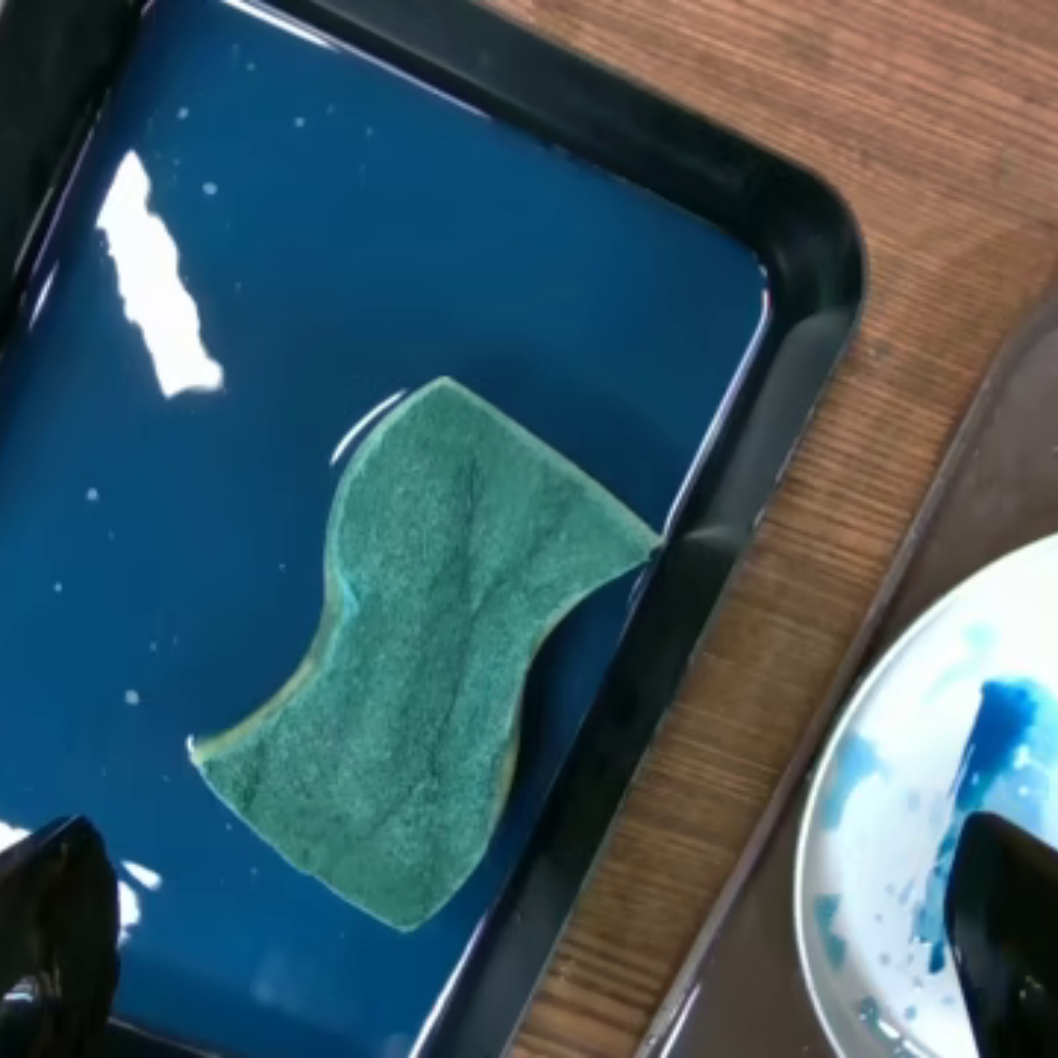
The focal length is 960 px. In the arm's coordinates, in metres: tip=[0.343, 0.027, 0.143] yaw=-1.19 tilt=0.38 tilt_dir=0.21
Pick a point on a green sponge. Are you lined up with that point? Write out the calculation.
Green sponge: pixel (477, 539)
Spot straight below the gripper: (494, 633)
Offset right in the picture: about -0.004 m
Offset up in the picture: about 0.022 m
Picture right, in the arm's axes = (cos(yaw), sin(yaw)) = (cos(-1.19), sin(-1.19)) = (0.372, -0.928)
Picture up, in the arm's axes = (-sin(yaw), cos(yaw)) = (0.928, 0.372)
Move = offset right * picture right + offset up * picture up = -0.004 * (0.372, -0.928) + 0.022 * (0.928, 0.372) = (0.019, 0.012) m
Target = tip + move = (0.343, 0.027) + (0.019, 0.012) = (0.362, 0.039) m
Length of the move = sqrt(0.019^2 + 0.012^2) = 0.022 m
Lined up (within 0.02 m)? 0.022 >= 0.02, so no
